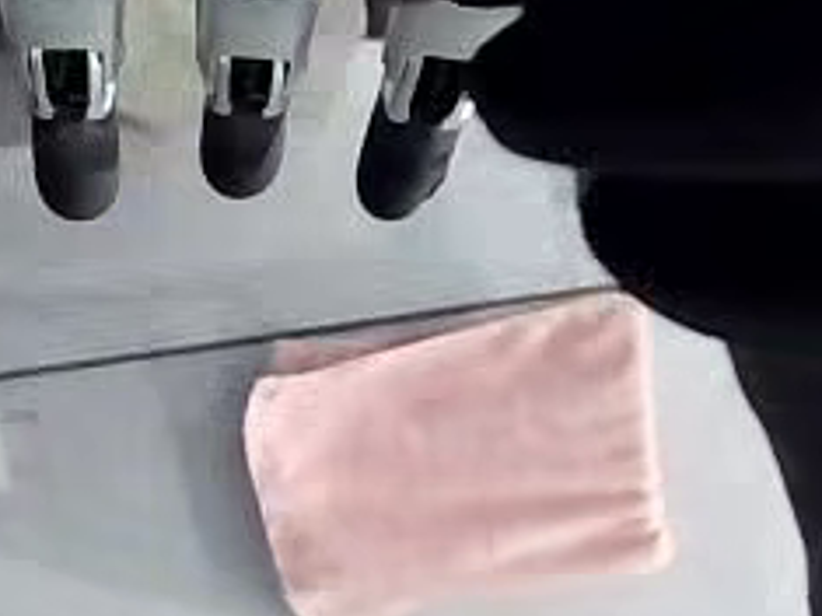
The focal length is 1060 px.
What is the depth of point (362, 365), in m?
0.913
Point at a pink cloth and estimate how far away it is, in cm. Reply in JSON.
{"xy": [459, 463], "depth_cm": 93.0}
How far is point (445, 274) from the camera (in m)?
0.957
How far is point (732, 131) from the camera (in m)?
0.065
